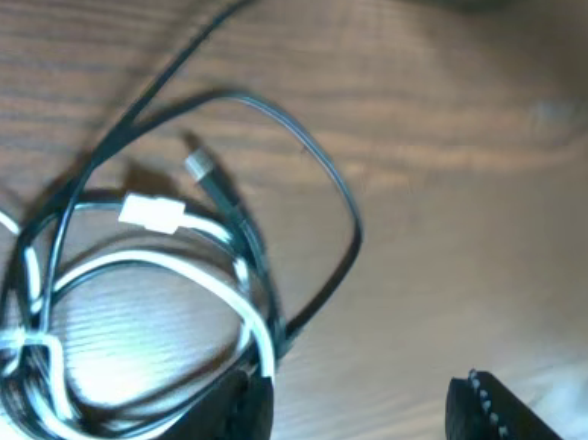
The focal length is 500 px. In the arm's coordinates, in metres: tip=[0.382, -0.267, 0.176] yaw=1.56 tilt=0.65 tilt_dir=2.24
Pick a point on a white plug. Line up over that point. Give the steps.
White plug: at (151, 211)
Spot straight below the gripper: (178, 269)
Offset right in the image ≈ -0.014 m
Offset up in the image ≈ 0.030 m
Image right, in the arm's axes = (cos(yaw), sin(yaw)) = (cos(1.56), sin(1.56)) = (0.011, 1.000)
Image up, in the arm's axes = (-sin(yaw), cos(yaw)) = (-1.000, 0.011)
Move = offset right × image right + offset up × image up = -0.014 × (0.011, 1.000) + 0.030 × (-1.000, 0.011) = (-0.030, -0.014) m
Goal = tip + move = (0.382, -0.267) + (-0.030, -0.014) = (0.352, -0.281) m
Distance to move = √((-0.030)² + (-0.014)²) = 0.033 m
Lined up already (within 0.02 m)? 0.033 ≥ 0.02, so no
